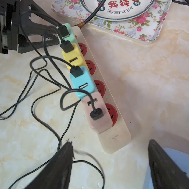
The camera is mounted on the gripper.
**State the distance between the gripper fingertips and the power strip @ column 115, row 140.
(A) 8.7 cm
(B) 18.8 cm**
(A) 8.7 cm

